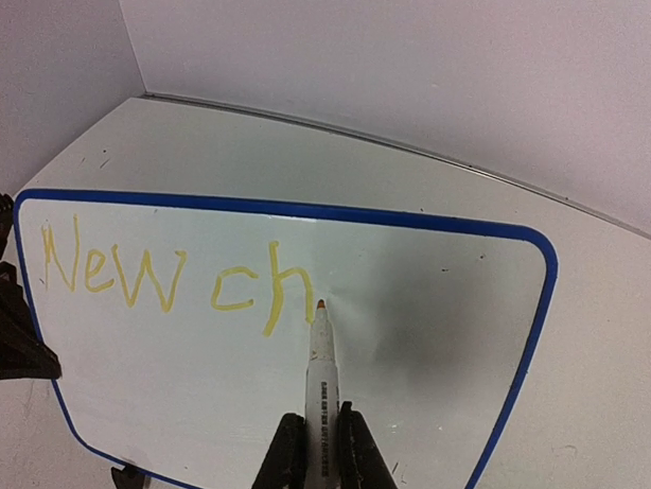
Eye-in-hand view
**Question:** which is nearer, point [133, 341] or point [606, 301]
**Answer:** Looks like point [133, 341].

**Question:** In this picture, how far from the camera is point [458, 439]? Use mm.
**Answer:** Approximately 167 mm.

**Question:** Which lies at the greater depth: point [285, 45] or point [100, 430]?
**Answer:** Point [285, 45] is further.

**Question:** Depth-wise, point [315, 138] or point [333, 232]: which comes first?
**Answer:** Point [333, 232] is nearer the lens.

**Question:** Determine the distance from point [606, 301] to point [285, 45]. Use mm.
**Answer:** It comes to 543 mm.

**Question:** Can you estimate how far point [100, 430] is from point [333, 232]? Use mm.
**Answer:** I'd say 229 mm.

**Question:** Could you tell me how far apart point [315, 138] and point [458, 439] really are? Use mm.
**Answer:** Around 435 mm, point to point.

